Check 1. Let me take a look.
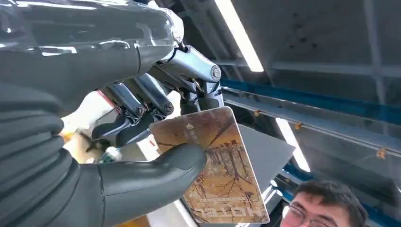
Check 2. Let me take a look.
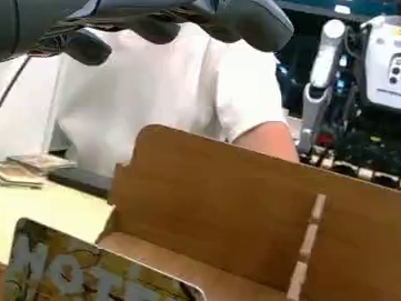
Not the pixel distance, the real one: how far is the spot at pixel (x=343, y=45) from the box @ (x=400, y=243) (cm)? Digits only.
205.1
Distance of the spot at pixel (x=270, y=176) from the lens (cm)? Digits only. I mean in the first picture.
37.8
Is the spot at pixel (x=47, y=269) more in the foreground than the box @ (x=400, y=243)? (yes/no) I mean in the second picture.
Yes.
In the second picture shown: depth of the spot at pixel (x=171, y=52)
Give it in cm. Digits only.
84.2
